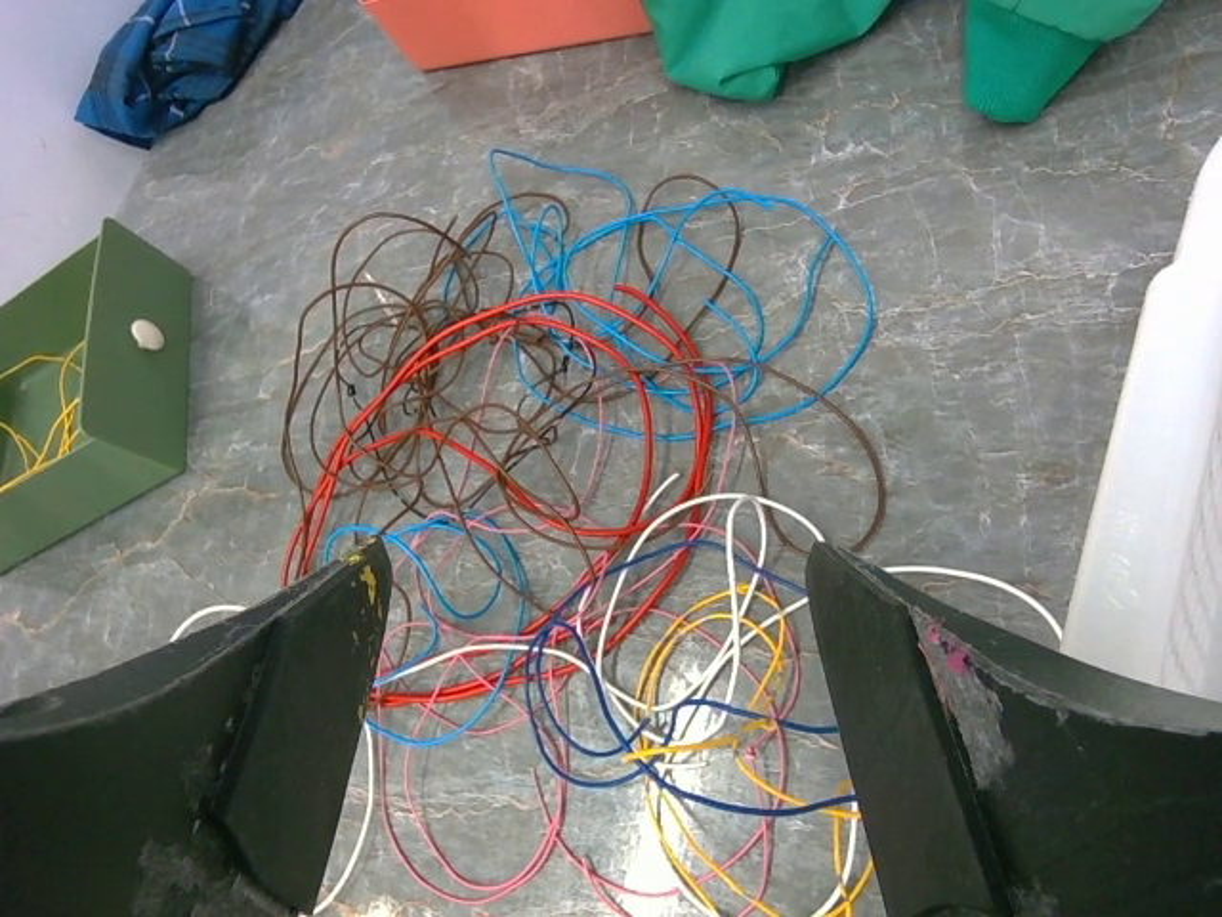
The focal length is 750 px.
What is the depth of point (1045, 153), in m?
0.307
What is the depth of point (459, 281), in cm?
42.7
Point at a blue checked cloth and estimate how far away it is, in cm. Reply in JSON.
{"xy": [176, 58], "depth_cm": 61.6}
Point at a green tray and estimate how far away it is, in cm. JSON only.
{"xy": [128, 447], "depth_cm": 44.1}
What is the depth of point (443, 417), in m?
0.391
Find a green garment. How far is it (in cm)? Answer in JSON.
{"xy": [728, 48], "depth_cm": 35.8}
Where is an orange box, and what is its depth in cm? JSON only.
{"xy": [440, 33], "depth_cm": 48.4}
